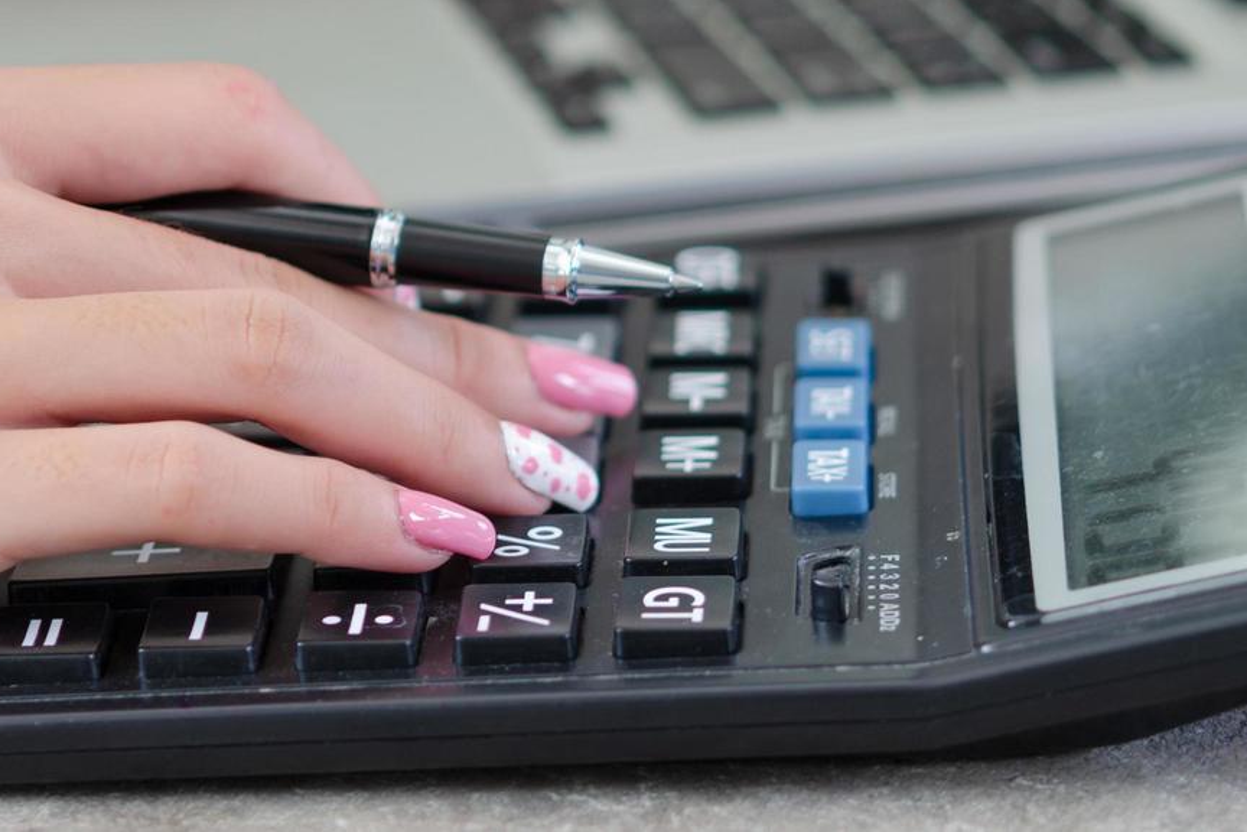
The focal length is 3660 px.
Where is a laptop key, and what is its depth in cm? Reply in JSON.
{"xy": [710, 80], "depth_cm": 52.6}
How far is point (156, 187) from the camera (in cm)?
45.3
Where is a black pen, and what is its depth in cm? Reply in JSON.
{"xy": [217, 221], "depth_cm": 44.9}
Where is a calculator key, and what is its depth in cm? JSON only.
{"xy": [143, 574], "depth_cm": 41.9}
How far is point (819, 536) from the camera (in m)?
0.42
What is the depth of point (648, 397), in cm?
45.4
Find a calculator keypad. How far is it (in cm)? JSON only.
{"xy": [557, 582], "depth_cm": 41.5}
